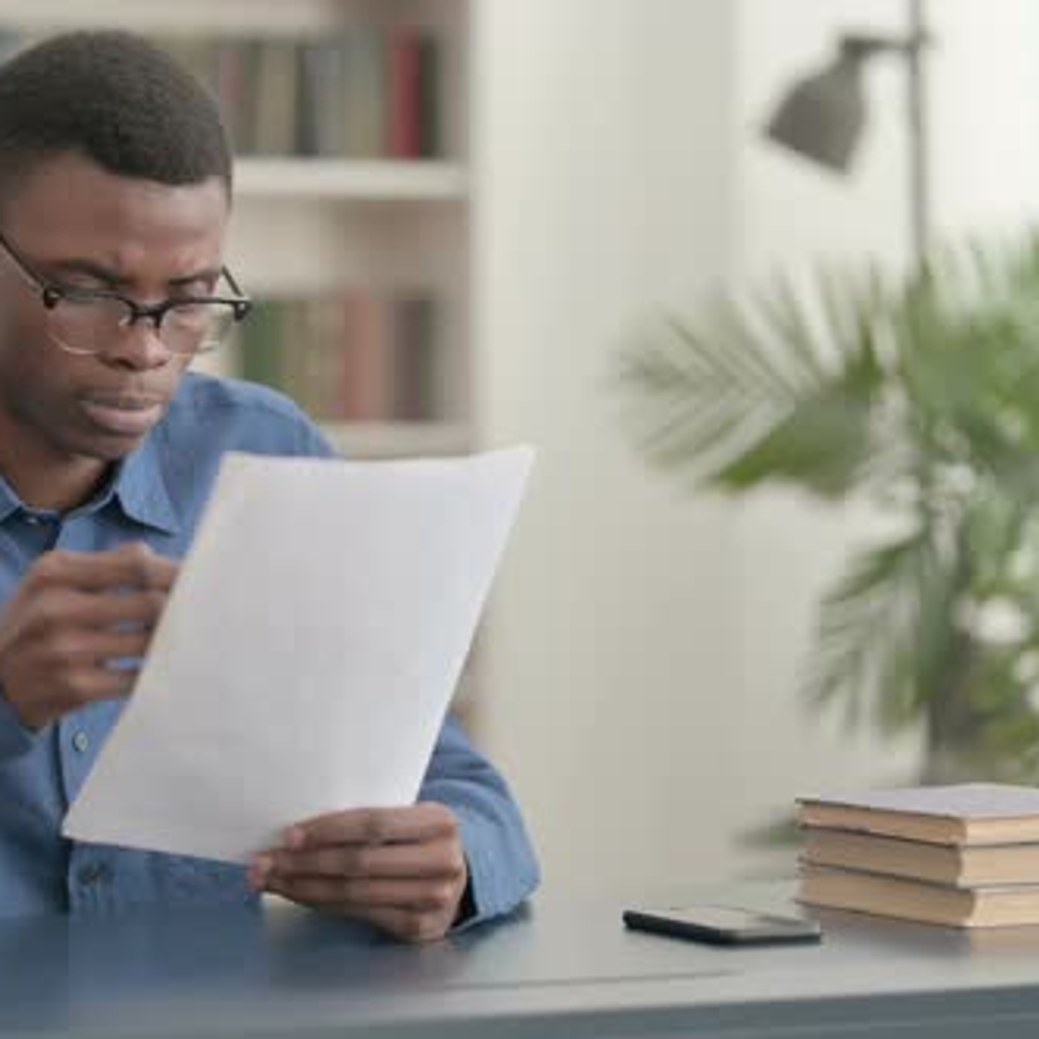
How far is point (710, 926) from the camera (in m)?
1.761
